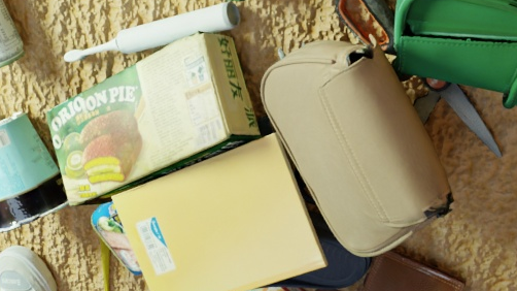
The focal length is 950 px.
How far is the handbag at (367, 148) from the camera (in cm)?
87.0
